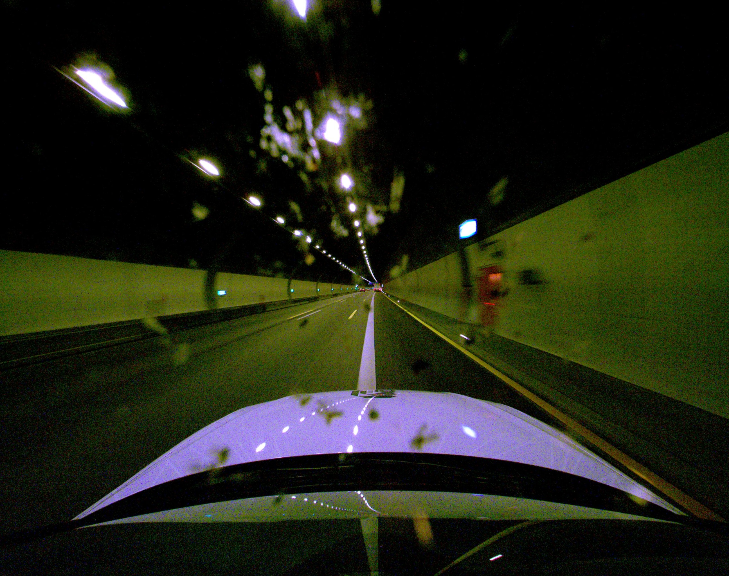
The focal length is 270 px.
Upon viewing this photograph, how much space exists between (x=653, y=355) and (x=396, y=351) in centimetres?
436

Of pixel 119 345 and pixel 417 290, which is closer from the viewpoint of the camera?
pixel 119 345

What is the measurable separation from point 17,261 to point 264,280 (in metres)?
22.1

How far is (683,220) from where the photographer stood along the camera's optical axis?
3.40 m

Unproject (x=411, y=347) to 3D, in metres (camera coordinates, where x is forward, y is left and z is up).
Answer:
(6.85, -1.06, -1.52)

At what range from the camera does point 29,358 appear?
5848 mm

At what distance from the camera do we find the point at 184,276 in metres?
18.5

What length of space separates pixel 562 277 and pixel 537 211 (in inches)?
60.9

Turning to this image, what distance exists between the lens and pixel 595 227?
4.72 meters

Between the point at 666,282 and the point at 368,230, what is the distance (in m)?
24.6

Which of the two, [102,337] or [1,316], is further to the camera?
[1,316]

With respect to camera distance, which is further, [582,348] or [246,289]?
[246,289]

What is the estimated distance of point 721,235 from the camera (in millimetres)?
3042

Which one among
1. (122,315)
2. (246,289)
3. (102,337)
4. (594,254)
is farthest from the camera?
(246,289)

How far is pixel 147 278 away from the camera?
50.9 feet

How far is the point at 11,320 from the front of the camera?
379 inches

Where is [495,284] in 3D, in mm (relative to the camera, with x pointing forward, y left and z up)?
(8928, -4120, 69)

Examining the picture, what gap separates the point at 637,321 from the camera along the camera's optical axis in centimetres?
396

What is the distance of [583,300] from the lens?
16.5 feet

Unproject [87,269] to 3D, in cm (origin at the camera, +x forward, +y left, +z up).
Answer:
(1222, 1264, 76)

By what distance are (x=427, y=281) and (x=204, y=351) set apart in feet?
50.9

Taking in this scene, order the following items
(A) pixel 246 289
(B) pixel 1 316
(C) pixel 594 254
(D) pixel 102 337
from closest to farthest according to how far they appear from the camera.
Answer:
(C) pixel 594 254 → (D) pixel 102 337 → (B) pixel 1 316 → (A) pixel 246 289

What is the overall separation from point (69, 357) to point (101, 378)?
120 inches
